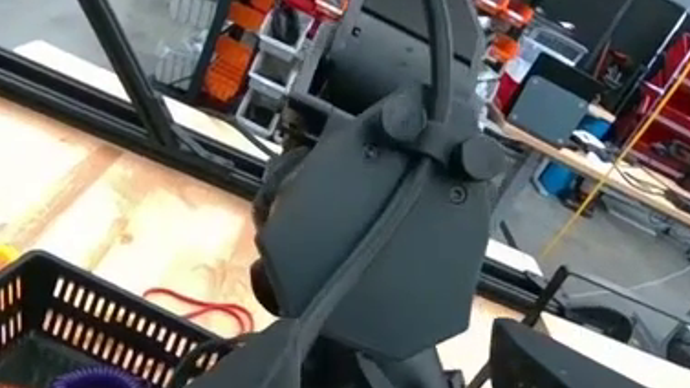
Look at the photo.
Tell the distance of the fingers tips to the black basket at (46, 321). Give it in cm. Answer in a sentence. The black basket at (46, 321) is 31.9 centimeters away.
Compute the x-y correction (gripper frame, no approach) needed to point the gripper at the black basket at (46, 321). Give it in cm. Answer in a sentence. It's 19.0 centimeters left and 11.9 centimeters down in the gripper's frame.
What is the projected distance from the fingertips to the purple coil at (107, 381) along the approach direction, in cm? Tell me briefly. 20.6 centimeters from the fingertips.
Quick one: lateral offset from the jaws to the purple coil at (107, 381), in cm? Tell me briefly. Something like 14.8 centimeters left.
